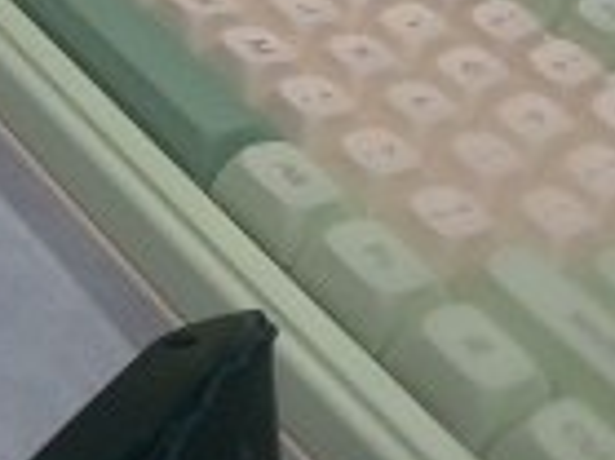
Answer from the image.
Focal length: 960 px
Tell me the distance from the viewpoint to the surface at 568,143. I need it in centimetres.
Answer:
I'd say 19.3 cm.
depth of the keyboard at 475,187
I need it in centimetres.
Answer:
17.9 cm or so.
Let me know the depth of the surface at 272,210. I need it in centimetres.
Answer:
That's 16.7 cm.
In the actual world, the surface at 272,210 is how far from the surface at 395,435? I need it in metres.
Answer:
Roughly 0.046 m.
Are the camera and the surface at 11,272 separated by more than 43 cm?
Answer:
No
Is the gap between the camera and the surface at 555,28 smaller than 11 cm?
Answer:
No
